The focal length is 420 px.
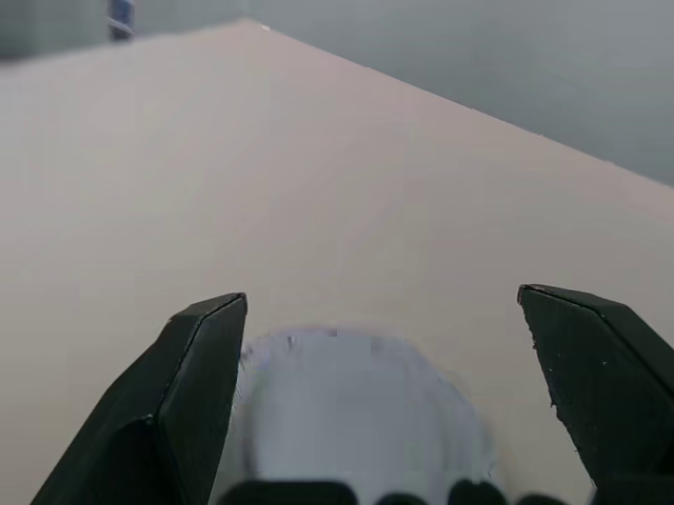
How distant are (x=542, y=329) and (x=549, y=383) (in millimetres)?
12

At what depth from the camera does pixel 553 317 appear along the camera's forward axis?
3.47 inches

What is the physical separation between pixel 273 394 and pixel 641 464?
3.83 inches

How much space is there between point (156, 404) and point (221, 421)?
0.081ft

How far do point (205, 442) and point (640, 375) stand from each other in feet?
0.23

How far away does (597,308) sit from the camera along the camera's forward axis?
76mm

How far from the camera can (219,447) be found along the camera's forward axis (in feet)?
0.26

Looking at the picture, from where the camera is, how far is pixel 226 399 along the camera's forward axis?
8.6 cm

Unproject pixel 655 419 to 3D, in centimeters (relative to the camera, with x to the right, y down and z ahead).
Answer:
(4.7, 2.5, 6.1)

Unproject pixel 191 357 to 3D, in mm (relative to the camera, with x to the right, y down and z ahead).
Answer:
(-24, 17, 68)

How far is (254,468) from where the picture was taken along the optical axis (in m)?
0.11

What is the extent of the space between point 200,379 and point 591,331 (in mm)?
70

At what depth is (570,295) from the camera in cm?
8.4

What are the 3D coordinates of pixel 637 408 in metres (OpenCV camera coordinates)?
(0.046, 0.024, 0.063)

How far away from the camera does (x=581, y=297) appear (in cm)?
8.3

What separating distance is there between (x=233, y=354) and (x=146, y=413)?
0.04 meters

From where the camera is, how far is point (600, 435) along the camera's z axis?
0.07 meters

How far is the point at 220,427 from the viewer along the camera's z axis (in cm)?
8.0
